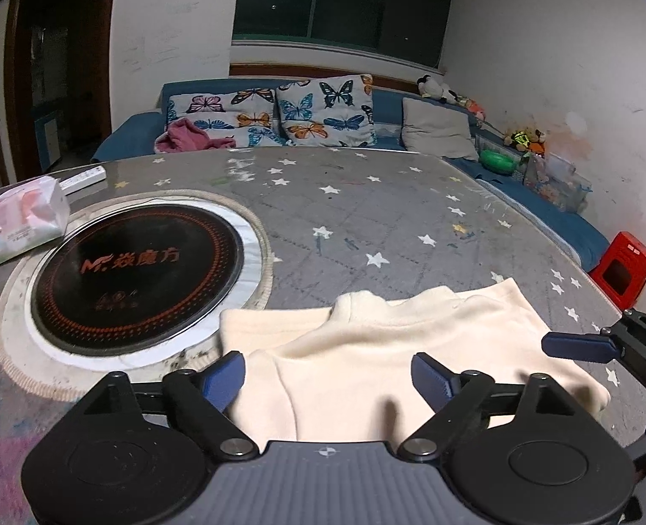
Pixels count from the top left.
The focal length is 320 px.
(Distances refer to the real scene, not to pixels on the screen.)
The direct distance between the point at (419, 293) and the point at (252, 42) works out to 246.8 centimetres.
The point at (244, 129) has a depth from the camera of 155.7 centimetres.
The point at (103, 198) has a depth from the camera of 37.2 centimetres.
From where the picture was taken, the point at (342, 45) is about 230.4 centimetres away.
